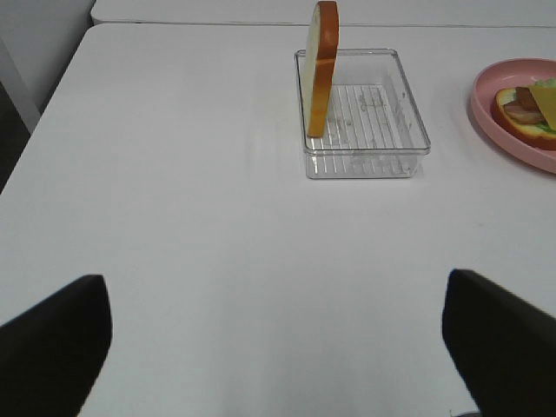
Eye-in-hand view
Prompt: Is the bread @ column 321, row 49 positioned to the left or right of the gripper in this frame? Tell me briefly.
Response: From what I can see, right.

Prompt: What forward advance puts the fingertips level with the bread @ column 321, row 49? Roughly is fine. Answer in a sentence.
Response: It's 36cm.

